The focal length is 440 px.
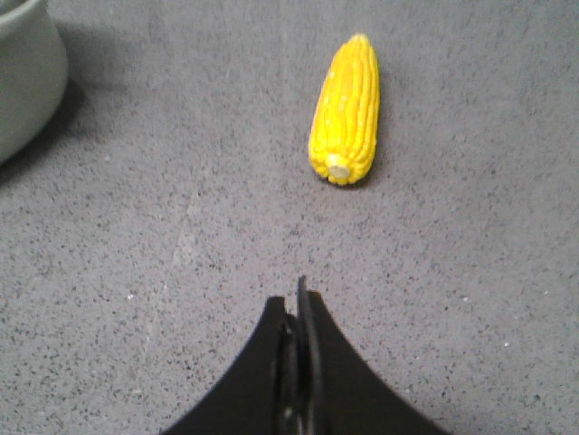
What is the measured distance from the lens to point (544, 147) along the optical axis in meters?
0.38

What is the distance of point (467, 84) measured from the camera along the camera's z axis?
42.6 centimetres

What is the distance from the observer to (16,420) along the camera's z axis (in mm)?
254

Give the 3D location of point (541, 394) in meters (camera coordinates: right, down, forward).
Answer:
(0.147, 0.108, 0.259)

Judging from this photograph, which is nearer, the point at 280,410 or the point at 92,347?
the point at 280,410

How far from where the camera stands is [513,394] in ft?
0.85

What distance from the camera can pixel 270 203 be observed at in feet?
1.13

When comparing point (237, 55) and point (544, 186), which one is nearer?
point (544, 186)

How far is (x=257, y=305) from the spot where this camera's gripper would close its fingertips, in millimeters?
182

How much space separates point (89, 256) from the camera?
0.32 meters

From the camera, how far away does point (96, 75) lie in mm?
443

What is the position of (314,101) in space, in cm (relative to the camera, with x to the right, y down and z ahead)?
(2.6, -9.9, 41.7)

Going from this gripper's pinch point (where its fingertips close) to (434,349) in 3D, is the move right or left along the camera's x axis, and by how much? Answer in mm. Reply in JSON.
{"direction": "right", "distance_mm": 88}

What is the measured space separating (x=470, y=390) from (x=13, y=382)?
0.27m

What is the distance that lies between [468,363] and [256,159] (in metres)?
0.22

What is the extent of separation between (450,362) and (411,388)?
0.03 meters

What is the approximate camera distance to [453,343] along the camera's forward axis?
0.28 m

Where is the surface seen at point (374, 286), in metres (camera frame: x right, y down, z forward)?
(0.060, 0.054, 0.300)

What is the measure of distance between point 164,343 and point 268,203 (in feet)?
0.41

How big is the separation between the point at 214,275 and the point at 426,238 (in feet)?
0.50

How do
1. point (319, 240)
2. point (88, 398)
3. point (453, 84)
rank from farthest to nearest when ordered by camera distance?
point (453, 84) → point (319, 240) → point (88, 398)

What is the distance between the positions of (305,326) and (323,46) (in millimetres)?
422

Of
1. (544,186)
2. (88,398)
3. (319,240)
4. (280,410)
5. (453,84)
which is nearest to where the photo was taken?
(280,410)

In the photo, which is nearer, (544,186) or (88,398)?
(88,398)

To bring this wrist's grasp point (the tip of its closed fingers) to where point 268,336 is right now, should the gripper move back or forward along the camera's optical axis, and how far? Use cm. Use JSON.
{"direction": "back", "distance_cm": 2.6}

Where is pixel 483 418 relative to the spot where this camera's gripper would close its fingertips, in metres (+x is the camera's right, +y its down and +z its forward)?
(0.107, 0.086, 0.135)

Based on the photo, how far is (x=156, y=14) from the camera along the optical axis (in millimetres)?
510
